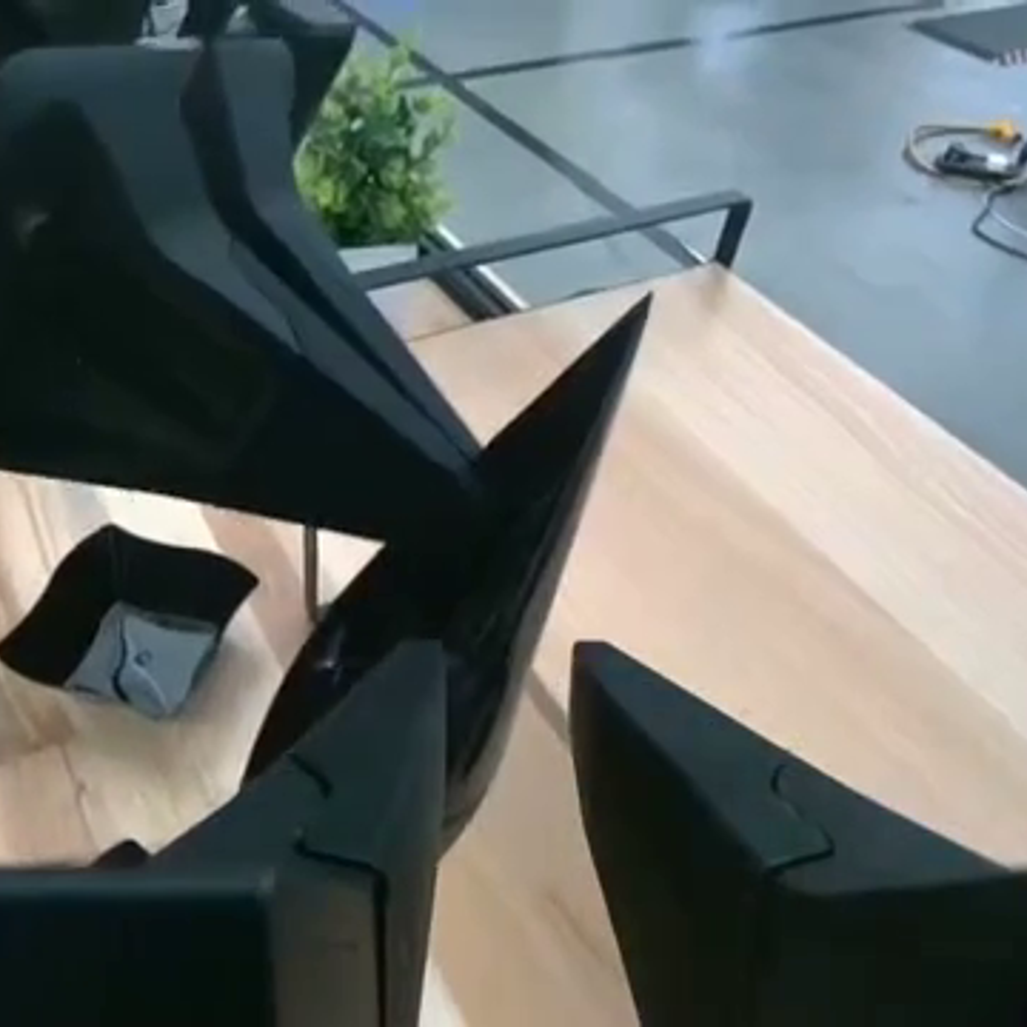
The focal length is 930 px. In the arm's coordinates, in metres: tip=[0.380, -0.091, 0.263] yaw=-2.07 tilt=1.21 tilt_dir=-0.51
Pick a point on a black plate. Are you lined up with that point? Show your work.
Black plate: at (540, 500)
Spot straight below the gripper: (510, 676)
Gap right in the picture ≈ 0.003 m
Gap up in the picture ≈ 0.017 m
Picture right, in the arm's axes = (cos(yaw), sin(yaw)) = (cos(-2.07), sin(-2.07)) = (-0.479, -0.878)
Picture up, in the arm's axes = (-sin(yaw), cos(yaw)) = (0.878, -0.479)
Move = gap right * picture right + gap up * picture up = 0.003 * (-0.479, -0.878) + 0.017 * (0.878, -0.479) = (0.013, -0.011) m
Goal = tip + move = (0.380, -0.091) + (0.013, -0.011) = (0.393, -0.102) m
Length of the move = sqrt(0.013^2 + (-0.011)^2) = 0.017 m
Lined up (within 0.02 m)? 0.017 < 0.02, so yes
